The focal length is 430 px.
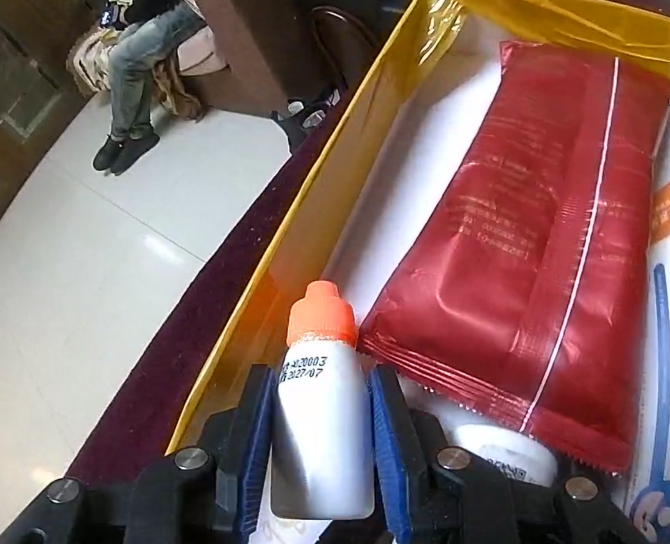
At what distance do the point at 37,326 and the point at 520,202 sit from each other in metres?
1.863

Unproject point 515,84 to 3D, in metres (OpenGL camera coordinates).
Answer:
(0.067, 0.069, -0.137)

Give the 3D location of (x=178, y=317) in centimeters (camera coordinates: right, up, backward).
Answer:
(-6.9, -2.0, -18.2)

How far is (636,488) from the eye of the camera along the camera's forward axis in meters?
0.085

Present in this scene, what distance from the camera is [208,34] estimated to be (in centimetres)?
117.7

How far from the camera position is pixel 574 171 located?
0.115m

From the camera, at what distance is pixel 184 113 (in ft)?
5.195

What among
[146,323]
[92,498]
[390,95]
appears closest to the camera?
[92,498]

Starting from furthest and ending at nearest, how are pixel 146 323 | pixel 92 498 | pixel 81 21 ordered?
1. pixel 81 21
2. pixel 146 323
3. pixel 92 498

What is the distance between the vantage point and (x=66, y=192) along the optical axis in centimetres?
180.6

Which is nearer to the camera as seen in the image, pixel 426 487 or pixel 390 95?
pixel 426 487

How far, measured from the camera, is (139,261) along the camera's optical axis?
4.486 feet

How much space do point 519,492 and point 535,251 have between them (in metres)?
0.063

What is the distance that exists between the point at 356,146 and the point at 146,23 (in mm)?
1519

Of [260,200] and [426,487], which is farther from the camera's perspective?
[260,200]

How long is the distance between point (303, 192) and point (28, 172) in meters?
2.834

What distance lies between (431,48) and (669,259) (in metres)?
0.131

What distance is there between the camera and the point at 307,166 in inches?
7.75

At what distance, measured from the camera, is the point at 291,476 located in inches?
3.66

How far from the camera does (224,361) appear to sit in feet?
0.387

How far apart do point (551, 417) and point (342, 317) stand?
0.207 feet

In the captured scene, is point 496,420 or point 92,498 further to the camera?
point 496,420

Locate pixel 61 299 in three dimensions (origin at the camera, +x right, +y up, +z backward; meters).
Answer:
(-1.080, -0.111, -1.451)
